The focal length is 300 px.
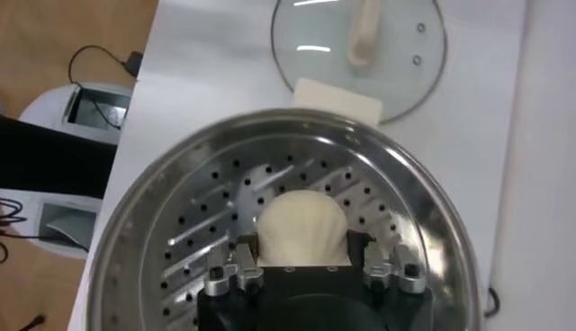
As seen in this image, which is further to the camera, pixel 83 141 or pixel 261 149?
pixel 83 141

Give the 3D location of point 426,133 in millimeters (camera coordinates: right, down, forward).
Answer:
(212, -59, 460)

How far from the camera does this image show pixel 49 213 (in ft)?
2.980

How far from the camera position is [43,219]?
0.897 meters

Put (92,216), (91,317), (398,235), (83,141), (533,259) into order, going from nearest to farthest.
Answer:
(91,317) < (398,235) < (533,259) < (83,141) < (92,216)

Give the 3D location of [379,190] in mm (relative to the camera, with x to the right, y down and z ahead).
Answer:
(91, 19, 302)

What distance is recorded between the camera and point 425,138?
1.506ft

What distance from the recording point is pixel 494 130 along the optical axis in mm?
464

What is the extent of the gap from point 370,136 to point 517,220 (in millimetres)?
360

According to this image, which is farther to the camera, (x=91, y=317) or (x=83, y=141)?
(x=83, y=141)

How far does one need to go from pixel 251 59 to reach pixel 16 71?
1.295 m

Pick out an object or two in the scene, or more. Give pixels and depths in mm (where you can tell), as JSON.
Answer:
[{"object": "holed tray", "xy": [217, 217], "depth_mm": 296}, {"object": "baozi", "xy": [301, 225]}]

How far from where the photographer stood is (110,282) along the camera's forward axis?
22.9 cm

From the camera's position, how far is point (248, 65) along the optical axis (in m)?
0.469

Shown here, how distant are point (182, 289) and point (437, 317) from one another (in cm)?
23.4

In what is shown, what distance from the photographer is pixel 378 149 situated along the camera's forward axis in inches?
9.97

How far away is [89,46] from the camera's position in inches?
47.03

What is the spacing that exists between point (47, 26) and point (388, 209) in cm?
155.9
